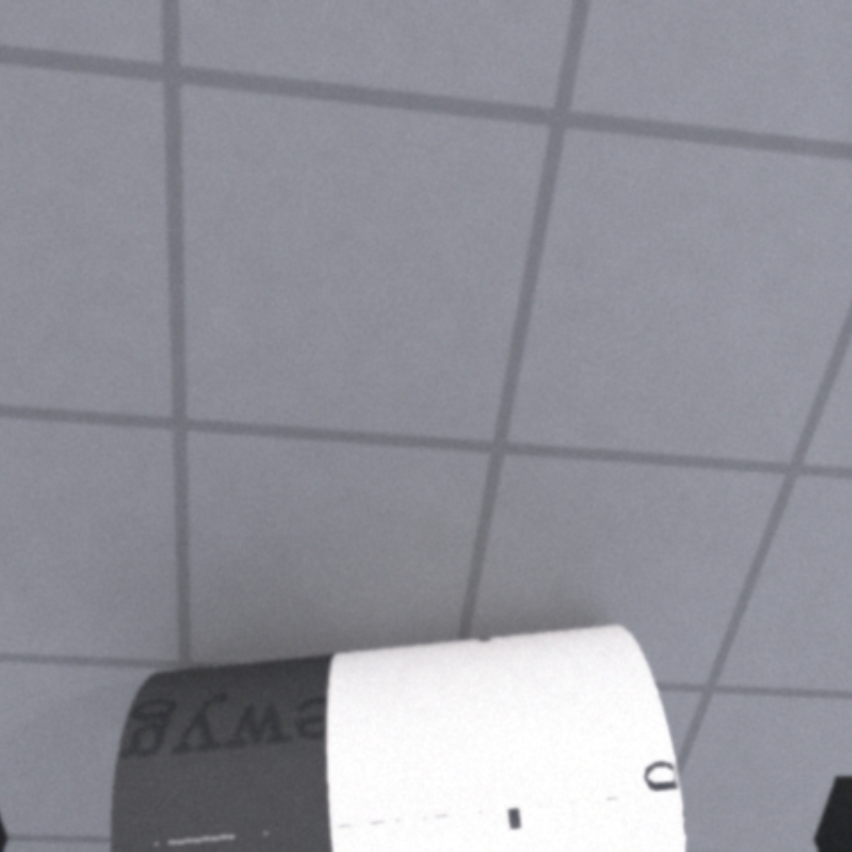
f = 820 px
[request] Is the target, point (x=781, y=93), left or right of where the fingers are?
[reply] right
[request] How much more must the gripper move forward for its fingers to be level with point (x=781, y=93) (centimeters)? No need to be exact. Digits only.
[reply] 3
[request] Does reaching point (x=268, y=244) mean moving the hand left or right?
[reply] left
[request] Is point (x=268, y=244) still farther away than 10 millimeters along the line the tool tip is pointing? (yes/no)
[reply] Yes.
